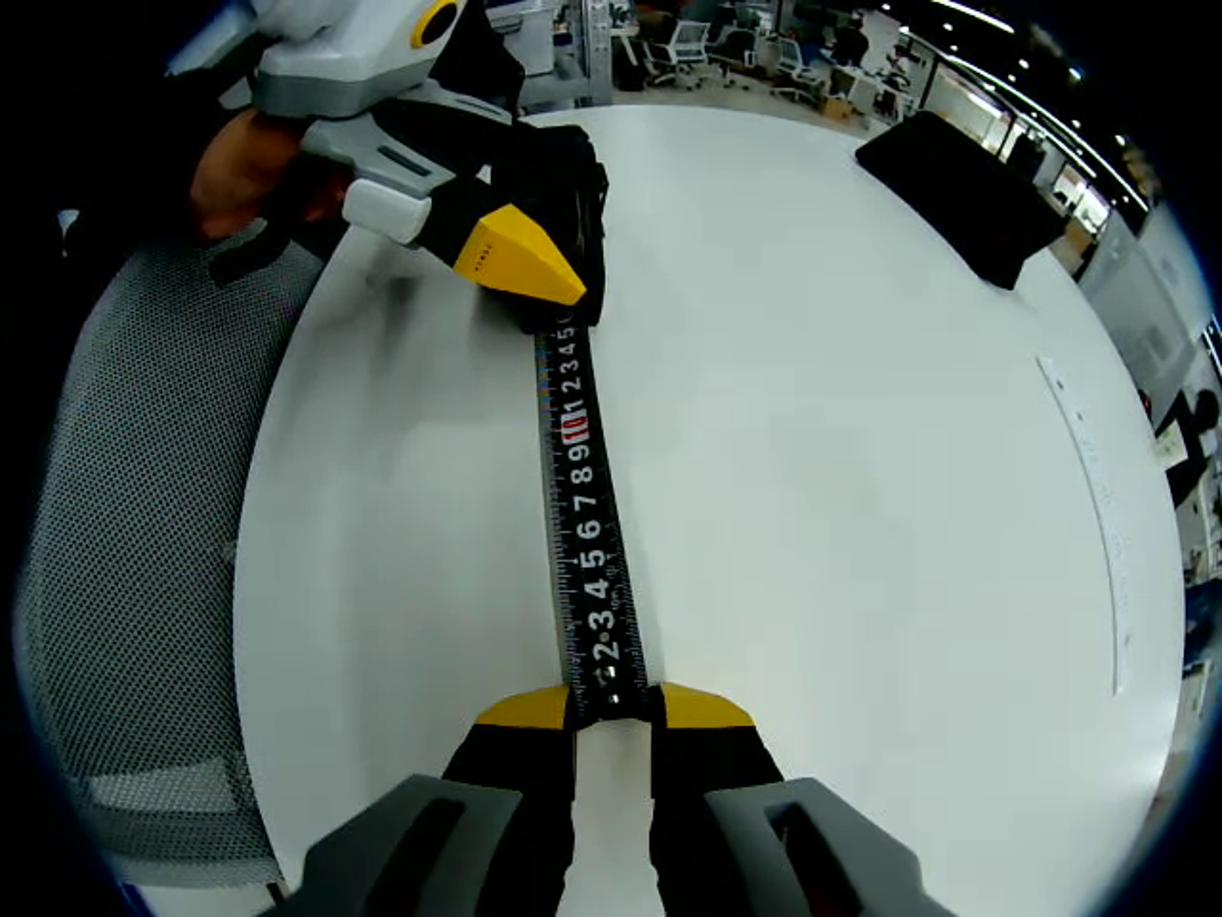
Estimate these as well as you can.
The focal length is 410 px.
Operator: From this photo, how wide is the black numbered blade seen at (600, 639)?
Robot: It measures about 2.2 cm.
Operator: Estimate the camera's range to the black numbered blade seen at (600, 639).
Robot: The depth is 11.1 cm.
